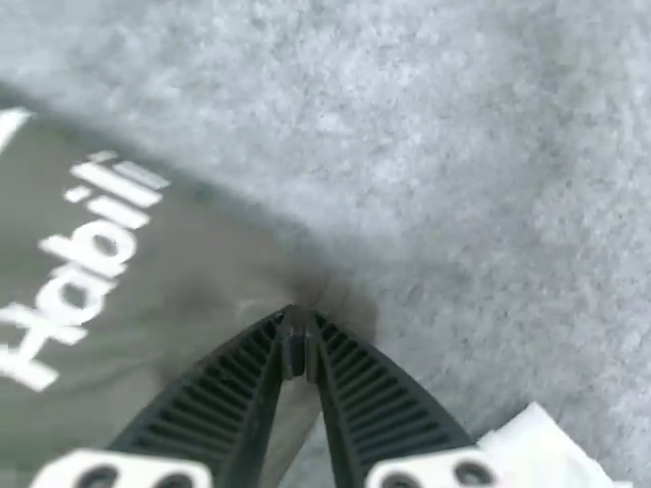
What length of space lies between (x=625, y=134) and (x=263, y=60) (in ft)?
0.41

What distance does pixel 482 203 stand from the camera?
0.504 ft

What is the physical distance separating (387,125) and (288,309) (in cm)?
6.3

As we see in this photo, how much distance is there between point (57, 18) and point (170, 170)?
4.6 cm

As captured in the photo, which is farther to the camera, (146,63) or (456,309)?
(456,309)

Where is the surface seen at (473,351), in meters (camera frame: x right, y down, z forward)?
(0.050, 0.038, 0.165)

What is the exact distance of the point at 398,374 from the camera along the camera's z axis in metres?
0.10

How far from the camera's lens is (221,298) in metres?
0.13

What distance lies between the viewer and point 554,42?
5.79 inches

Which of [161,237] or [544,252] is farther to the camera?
[544,252]

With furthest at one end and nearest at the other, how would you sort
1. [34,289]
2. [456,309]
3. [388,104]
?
1. [456,309]
2. [388,104]
3. [34,289]

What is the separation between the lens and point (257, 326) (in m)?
0.12

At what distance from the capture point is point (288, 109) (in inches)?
5.26

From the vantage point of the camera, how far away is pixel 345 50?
133 millimetres

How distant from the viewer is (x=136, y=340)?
5.02 inches

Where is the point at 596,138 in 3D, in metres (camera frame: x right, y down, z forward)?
(0.089, -0.036, 0.158)

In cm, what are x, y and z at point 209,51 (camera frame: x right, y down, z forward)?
(-3.4, -5.3, 12.6)

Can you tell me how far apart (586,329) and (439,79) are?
0.11 m

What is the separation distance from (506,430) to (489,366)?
0.02 metres

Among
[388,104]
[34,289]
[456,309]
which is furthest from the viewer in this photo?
[456,309]

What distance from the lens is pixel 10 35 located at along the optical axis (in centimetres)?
11.4

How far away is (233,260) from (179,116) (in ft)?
0.14

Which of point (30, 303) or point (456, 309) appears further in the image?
point (456, 309)
